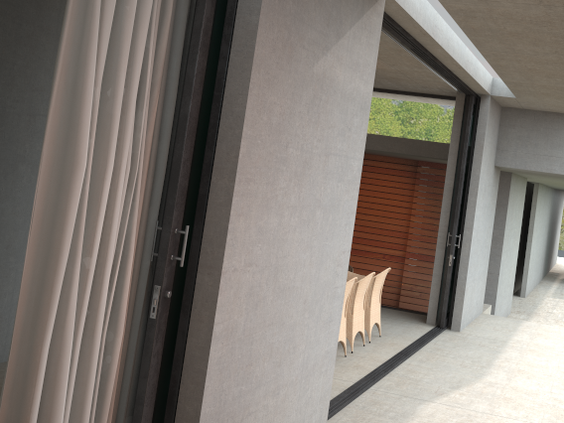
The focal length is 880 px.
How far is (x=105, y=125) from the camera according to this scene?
3835 millimetres

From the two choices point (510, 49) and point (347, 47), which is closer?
point (347, 47)

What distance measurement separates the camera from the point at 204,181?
4.29 m

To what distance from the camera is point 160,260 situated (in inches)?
164

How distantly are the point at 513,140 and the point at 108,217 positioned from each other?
10.2 metres

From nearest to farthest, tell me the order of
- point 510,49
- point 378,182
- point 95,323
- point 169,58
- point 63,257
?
point 63,257 → point 95,323 → point 169,58 → point 510,49 → point 378,182

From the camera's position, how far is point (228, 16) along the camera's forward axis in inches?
167

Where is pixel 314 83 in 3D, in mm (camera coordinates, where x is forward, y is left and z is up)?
(5041, -185, 737)

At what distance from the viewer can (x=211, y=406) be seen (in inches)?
172

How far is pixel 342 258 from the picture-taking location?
6114 mm

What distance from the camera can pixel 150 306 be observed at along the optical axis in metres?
4.17

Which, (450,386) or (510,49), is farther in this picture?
(450,386)

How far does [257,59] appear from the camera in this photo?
4228 millimetres

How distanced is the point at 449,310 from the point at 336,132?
7.33 metres

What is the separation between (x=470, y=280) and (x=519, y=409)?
4.28 metres

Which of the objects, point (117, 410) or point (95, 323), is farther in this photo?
point (117, 410)

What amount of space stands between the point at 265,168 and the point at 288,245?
67cm

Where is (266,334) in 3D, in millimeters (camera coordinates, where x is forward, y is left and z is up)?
(4939, 78, -663)

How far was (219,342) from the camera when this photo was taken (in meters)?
4.35

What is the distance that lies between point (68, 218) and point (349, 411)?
434 centimetres

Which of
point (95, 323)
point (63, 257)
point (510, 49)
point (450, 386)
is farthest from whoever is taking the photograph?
point (450, 386)

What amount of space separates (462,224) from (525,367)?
8.38 feet

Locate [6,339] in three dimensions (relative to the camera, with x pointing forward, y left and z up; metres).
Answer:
(6.41, 1.89, -0.86)
